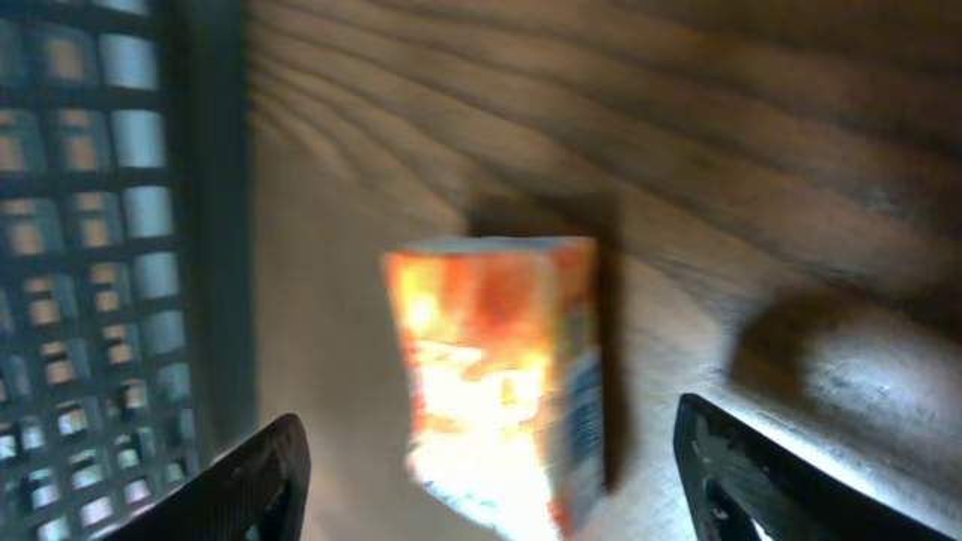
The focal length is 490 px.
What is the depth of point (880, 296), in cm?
8.1
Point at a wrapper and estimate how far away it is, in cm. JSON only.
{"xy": [492, 295], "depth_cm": 11.0}
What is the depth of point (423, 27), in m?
0.151
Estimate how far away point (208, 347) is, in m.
0.300
